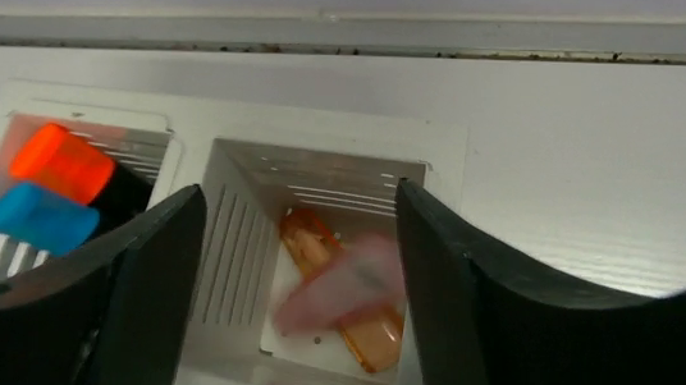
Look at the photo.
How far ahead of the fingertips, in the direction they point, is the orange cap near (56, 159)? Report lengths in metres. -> 0.037 metres
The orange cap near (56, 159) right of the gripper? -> No
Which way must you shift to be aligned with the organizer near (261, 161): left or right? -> Left
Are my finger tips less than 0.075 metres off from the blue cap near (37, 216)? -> No
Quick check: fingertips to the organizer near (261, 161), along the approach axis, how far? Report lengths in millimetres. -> 32 millimetres
